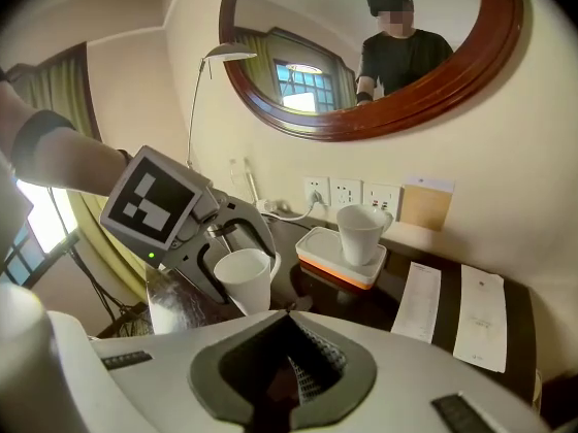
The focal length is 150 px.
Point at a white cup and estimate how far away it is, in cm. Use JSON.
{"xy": [243, 272], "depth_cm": 23.9}
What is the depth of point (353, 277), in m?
0.272
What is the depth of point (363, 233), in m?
0.217
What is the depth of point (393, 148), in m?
0.261
